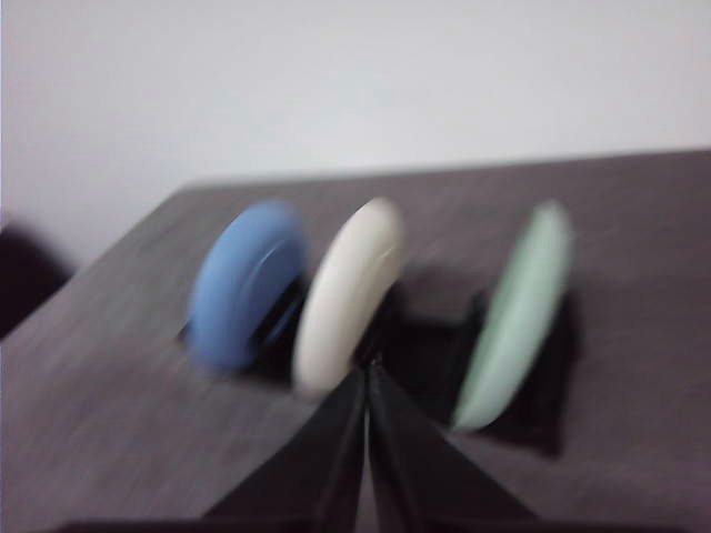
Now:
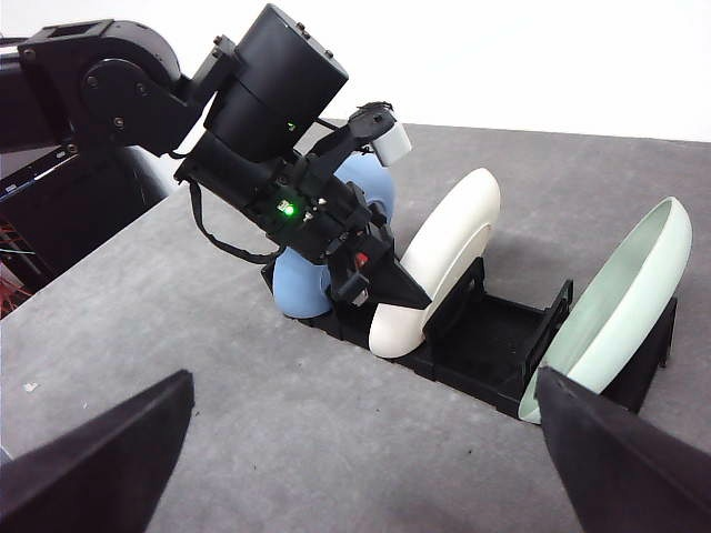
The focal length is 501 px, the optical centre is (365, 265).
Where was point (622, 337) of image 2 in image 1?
[522, 329]
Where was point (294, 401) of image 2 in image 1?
[232, 459]
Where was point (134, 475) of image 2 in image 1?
on the gripper
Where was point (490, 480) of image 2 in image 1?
hidden
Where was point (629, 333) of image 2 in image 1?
[527, 325]
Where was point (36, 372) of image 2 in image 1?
out of view
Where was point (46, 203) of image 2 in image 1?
out of view
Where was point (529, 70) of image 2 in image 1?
[417, 111]
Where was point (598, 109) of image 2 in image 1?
[483, 139]
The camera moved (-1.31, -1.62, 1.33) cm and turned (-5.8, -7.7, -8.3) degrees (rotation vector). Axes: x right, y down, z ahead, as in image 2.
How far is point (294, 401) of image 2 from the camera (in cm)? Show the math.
In image 1: (232, 459)
Lens distortion: small
With the camera's turn undone = (232, 459) rotated by (5.8, 7.7, 8.3) degrees = (284, 383)
Disparity in y = 383 - 401 = -18 px
Pixels from centre = 383 - 265 = 118 px
Depth = (focal length * move down - pixels from centre * move ahead) / disparity = (501 * (-1.62) - 118 * 1.33) / (-18) = (-811.62 - 156.94) / (-18) = -968.56 / (-18) = 53.8 cm
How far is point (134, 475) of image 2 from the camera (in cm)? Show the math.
In image 1: it moves with the camera, so can't triangulate
Estimated depth ≈ 9.4 cm
